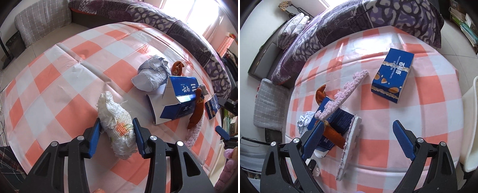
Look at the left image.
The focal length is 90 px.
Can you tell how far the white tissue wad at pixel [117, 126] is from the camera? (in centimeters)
9.9
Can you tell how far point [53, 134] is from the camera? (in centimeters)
10.5
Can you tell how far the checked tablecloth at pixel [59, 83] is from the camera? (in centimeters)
13.8
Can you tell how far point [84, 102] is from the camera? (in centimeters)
13.2
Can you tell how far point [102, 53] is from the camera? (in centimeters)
17.9
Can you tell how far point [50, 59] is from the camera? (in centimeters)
15.6
